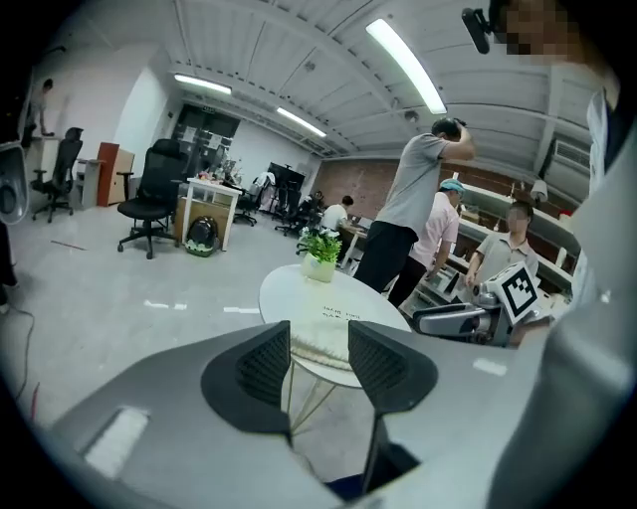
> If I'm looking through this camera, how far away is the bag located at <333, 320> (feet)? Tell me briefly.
It's roughly 1.1 ft from the lens.
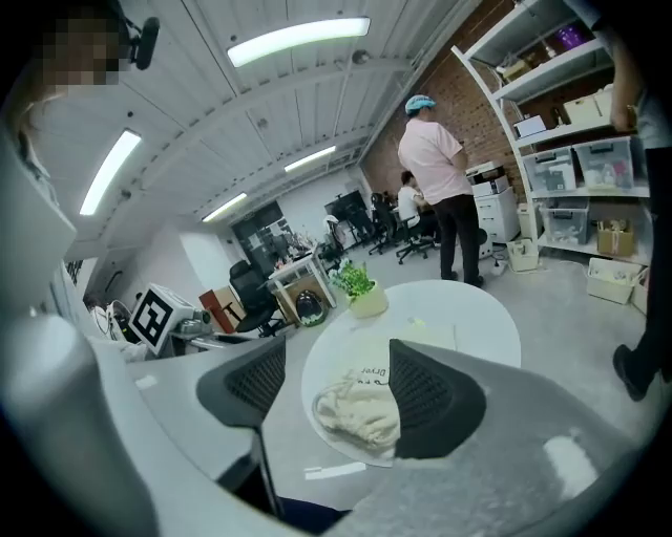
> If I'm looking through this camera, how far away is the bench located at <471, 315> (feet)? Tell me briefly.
It's roughly 0.9 ft from the lens.
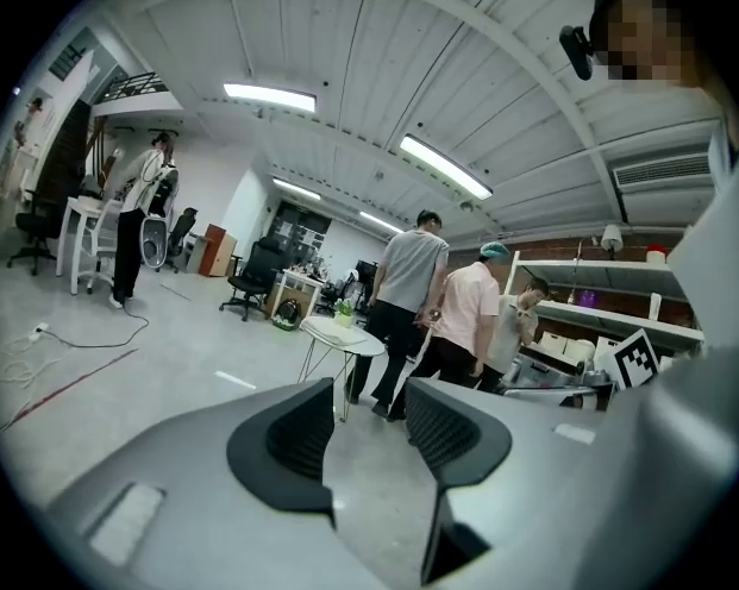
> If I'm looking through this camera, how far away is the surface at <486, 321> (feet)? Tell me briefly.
It's roughly 3.2 ft from the lens.
